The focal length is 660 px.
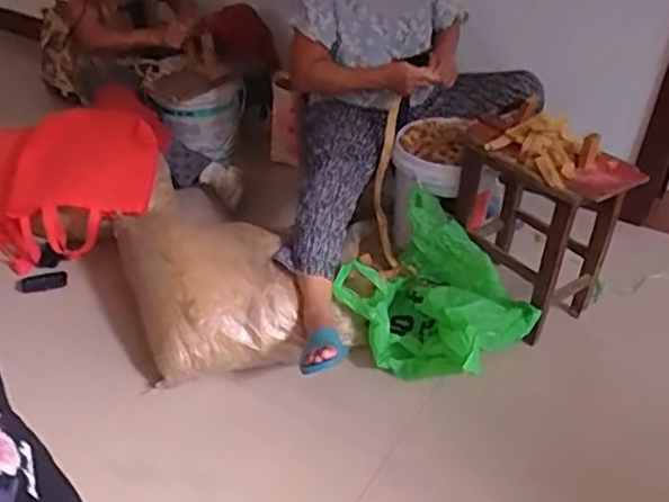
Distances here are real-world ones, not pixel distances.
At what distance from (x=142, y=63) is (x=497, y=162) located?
1.306 meters

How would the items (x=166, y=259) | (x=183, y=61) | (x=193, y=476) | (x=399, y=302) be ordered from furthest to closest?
(x=183, y=61) > (x=399, y=302) > (x=166, y=259) > (x=193, y=476)

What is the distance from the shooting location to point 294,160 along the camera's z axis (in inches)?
89.07

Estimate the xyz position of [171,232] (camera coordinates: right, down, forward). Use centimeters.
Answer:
(-39.2, -4.5, 159.6)

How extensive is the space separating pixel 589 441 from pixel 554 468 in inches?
5.64

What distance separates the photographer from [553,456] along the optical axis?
2043 mm

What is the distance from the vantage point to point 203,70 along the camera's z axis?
2.185 meters

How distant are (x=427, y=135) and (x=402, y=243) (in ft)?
0.998

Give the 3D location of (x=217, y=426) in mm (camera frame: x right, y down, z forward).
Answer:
(-246, 370, 1397)

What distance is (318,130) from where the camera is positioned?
5.777 ft

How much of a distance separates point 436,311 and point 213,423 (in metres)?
0.547

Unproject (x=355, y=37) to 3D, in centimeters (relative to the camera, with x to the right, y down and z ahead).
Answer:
(5.6, -56.9, 176.4)

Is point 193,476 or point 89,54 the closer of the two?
point 193,476

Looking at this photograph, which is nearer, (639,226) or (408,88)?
(408,88)

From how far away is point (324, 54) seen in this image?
1.765m

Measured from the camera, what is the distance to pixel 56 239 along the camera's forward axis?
1785mm

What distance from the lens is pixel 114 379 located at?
4.922ft

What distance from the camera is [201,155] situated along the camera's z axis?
2.113m

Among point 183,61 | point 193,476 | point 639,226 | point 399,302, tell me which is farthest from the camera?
point 183,61

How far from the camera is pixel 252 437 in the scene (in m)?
1.379

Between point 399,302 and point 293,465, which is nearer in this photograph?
point 293,465

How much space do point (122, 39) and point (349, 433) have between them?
1.518 m

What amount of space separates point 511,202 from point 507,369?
627mm
